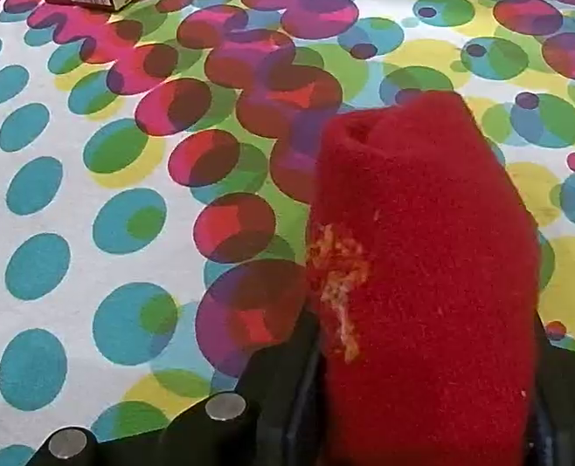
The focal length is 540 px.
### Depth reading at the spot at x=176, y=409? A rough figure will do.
approx. 125 millimeters

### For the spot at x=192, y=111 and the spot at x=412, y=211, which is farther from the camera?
the spot at x=192, y=111

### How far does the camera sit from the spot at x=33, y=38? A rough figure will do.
approx. 226 millimeters

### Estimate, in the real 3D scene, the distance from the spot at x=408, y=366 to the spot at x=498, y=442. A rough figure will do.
approx. 19 millimeters

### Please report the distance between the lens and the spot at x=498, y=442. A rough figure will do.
approx. 74 millimeters

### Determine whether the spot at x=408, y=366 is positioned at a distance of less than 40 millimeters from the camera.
no

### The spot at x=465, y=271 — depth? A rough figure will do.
approx. 77 millimeters

